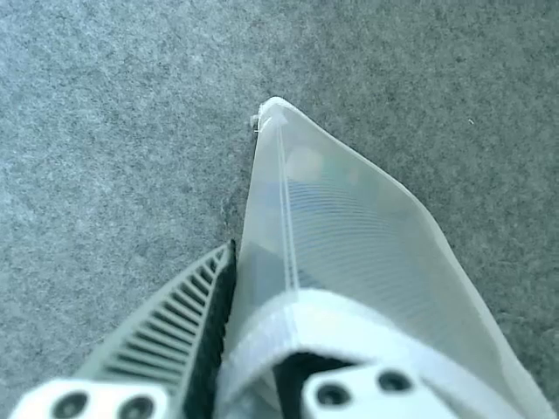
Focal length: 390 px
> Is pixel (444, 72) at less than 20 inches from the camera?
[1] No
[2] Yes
[2] Yes
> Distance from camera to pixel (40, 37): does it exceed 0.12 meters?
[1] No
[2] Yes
[2] Yes
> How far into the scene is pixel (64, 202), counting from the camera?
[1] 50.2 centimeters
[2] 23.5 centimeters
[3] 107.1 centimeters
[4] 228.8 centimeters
[2] 23.5 centimeters
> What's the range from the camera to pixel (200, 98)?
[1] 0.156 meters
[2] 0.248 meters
[2] 0.248 meters
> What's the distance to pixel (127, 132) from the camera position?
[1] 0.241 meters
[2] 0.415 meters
[1] 0.241 meters
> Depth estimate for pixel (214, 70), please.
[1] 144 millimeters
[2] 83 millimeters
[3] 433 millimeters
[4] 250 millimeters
[4] 250 millimeters
